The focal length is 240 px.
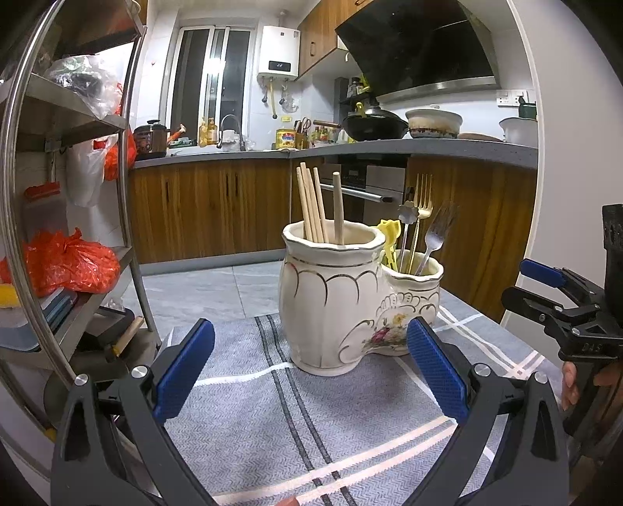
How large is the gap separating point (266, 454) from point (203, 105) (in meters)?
2.343

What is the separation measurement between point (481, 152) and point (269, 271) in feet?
4.650

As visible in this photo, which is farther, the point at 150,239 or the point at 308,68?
the point at 308,68

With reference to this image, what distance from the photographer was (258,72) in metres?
1.550

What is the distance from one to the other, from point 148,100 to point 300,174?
2002mm

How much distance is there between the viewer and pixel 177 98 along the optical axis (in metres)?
1.568

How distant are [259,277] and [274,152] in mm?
814

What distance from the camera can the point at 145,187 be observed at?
3.954ft

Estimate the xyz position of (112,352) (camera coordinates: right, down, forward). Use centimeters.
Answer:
(-58.0, 28.6, 48.7)

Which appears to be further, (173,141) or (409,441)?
(173,141)

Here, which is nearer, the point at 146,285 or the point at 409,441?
the point at 409,441

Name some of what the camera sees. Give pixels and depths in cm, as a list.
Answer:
- grey striped cloth (272,420): 15.8 cm
- cream ceramic double-pot holder (334,307): 17.0 cm
- steel shelf rack (124,194): 58.5 cm

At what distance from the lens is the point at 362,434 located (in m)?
0.146

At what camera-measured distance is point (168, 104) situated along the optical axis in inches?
61.07

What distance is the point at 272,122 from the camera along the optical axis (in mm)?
1867

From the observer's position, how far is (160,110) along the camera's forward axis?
56.05 inches

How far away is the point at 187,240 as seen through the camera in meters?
1.443

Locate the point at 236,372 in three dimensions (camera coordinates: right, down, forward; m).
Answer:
(-0.069, 0.112, 0.203)
